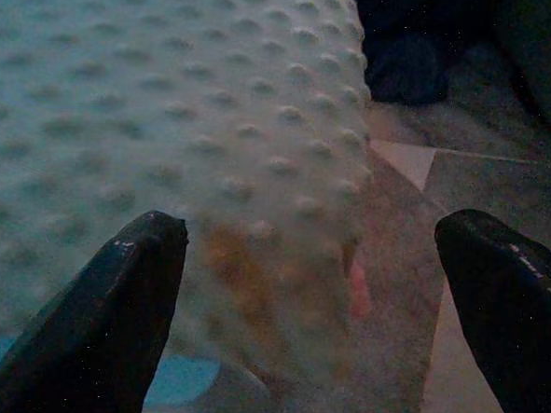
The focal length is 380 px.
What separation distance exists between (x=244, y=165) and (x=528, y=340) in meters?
0.09

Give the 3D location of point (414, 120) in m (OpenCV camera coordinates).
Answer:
(0.273, -0.168, 0.733)

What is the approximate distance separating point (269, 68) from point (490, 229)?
0.11 m

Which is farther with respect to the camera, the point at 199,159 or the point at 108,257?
the point at 199,159

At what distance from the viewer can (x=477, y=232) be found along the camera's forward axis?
8.3 cm

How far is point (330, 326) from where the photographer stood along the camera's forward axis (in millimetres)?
126

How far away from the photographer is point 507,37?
0.74 m

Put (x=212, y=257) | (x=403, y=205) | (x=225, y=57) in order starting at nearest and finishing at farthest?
(x=212, y=257)
(x=225, y=57)
(x=403, y=205)

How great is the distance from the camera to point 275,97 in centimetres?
15.1

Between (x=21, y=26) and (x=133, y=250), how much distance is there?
5.18 inches

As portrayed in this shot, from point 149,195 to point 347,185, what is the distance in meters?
0.07

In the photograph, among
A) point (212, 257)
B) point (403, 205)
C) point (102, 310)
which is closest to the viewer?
point (102, 310)

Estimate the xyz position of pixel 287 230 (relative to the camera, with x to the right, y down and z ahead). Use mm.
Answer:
(4, 8, 126)

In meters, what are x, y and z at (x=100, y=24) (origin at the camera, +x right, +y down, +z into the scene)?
(-0.071, -0.074, 0.154)

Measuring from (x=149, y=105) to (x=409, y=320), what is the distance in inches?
19.54

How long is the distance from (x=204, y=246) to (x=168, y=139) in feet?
0.13

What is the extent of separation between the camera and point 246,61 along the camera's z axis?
15.7cm

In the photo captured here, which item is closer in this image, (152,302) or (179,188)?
(152,302)

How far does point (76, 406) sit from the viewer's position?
5.8 cm

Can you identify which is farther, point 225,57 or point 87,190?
point 225,57

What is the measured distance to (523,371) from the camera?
2.65 inches

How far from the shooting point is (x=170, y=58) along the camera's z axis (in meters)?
0.15

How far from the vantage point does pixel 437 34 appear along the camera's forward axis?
77.6 centimetres
